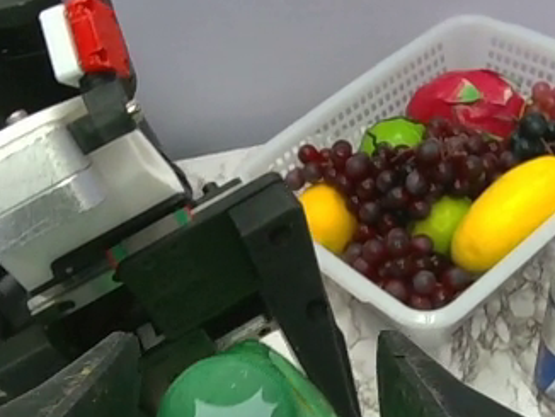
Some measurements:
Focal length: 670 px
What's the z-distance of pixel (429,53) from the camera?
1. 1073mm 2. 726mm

2

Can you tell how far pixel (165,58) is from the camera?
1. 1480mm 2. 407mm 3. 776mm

3

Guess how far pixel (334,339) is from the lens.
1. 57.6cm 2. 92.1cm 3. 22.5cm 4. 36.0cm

3

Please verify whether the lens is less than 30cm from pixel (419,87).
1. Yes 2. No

2

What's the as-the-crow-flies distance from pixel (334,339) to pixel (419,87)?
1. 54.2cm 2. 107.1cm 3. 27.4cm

1

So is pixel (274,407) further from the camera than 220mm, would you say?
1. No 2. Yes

1

